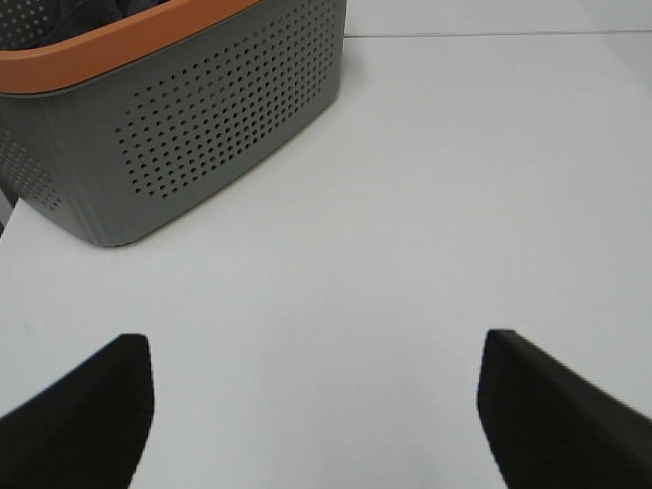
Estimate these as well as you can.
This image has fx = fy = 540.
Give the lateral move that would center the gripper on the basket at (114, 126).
Should be 13.6 centimetres to the left.
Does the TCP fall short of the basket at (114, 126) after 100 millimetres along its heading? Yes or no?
yes
